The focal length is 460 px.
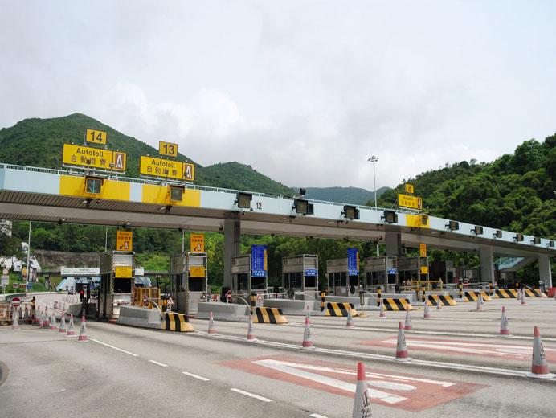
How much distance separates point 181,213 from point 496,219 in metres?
66.1

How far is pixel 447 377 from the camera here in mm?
7867

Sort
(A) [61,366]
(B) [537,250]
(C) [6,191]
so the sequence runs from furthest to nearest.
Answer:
(B) [537,250], (C) [6,191], (A) [61,366]

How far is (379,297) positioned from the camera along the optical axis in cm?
2769

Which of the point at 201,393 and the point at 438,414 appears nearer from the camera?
the point at 438,414

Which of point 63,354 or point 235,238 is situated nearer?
point 63,354

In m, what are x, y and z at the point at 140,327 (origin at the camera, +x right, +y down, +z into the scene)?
(-6.26, 5.39, 20.77)

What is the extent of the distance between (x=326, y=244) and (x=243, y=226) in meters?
44.0

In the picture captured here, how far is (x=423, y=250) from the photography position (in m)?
41.1

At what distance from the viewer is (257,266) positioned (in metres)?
27.9

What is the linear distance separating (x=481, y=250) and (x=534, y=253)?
49.3 ft

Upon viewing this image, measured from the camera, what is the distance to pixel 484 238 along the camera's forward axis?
4647 cm

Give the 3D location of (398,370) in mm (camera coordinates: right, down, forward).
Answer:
(2272, 3042, 8586)

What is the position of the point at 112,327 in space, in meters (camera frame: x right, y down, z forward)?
(-7.78, 5.58, 21.53)

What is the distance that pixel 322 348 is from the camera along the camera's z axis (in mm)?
11789

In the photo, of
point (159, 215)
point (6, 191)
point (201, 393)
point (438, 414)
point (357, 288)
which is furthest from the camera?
point (357, 288)

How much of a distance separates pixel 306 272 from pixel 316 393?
2441cm

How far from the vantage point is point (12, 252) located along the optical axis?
7500cm

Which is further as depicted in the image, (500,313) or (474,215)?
(474,215)

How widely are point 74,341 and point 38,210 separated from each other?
13558mm

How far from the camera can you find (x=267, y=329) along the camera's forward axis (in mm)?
17719

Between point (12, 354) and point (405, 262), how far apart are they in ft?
104

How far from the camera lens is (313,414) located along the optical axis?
5.90 meters
